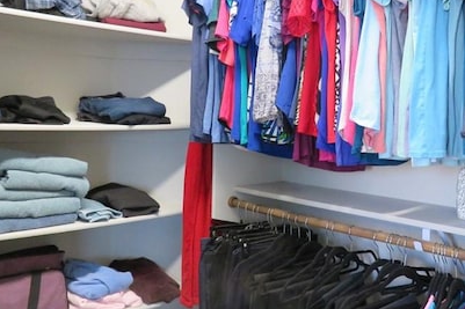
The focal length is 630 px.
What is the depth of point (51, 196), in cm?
214.6
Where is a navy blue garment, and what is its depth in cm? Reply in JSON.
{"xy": [120, 107], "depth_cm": 231.4}
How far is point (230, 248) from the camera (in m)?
2.128
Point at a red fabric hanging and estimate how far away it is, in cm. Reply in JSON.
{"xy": [195, 215], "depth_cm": 242.9}
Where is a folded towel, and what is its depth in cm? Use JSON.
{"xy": [36, 163], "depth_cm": 211.3}
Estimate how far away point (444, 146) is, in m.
1.563
